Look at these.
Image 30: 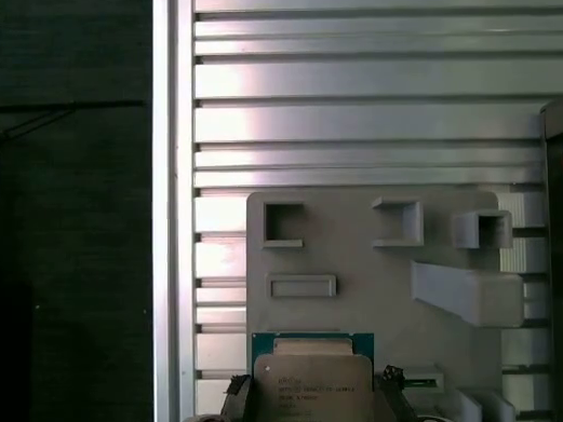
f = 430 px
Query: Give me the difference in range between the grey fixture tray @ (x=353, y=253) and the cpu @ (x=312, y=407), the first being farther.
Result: 216 millimeters
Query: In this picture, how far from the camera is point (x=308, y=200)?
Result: 372 millimeters
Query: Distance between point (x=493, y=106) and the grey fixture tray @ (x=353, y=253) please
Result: 180 millimeters
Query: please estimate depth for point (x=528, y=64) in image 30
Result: 379 millimeters
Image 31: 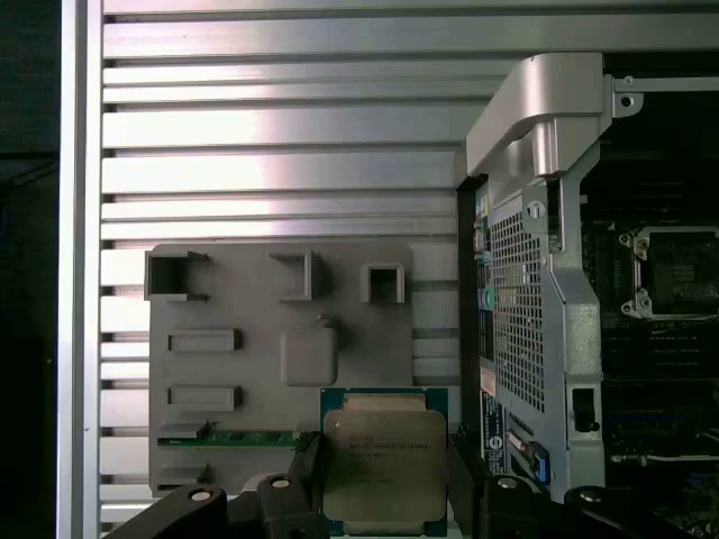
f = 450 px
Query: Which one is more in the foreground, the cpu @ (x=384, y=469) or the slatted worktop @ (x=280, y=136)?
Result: the cpu
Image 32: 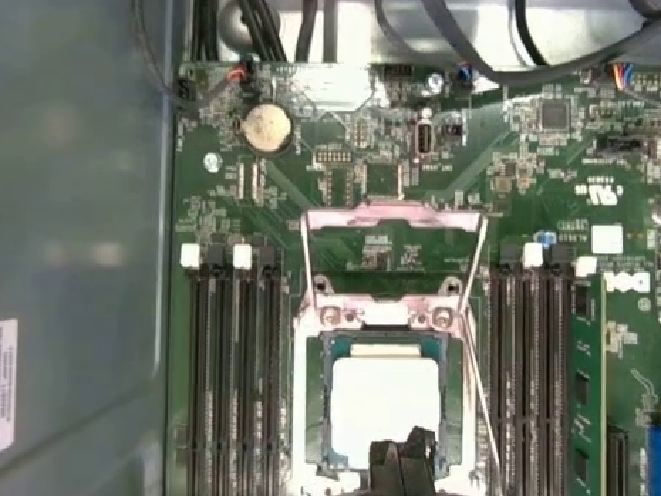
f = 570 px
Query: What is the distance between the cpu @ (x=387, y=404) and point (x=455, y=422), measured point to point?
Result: 31 millimeters
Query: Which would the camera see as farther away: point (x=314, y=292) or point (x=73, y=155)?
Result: point (x=314, y=292)
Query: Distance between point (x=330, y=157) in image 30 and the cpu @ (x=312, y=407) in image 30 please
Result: 260 millimeters
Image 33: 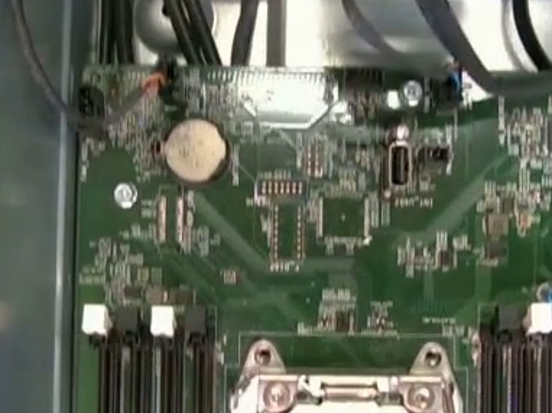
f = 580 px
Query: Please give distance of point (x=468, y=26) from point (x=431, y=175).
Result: 61 millimeters
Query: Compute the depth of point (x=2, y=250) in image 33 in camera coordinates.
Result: 152 millimeters
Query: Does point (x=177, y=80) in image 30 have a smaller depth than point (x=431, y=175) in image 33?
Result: nope
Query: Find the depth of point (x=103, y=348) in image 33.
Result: 182 millimeters
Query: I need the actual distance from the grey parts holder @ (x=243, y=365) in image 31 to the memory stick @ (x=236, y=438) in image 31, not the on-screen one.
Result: 57 millimeters
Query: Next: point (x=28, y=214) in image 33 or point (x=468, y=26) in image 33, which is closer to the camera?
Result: point (x=28, y=214) in image 33
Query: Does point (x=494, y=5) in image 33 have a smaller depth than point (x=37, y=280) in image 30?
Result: yep
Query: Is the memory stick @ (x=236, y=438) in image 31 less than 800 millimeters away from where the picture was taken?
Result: yep
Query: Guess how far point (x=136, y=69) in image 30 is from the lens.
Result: 1263 millimeters
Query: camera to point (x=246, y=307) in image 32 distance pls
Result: 236 millimeters
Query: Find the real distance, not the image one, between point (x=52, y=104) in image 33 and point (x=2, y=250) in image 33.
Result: 45 millimeters
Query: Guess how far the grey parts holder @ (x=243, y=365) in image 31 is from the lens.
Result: 365 millimeters
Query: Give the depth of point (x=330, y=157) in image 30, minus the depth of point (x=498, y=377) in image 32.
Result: 147 millimeters
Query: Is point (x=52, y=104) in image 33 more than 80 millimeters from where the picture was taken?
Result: yep
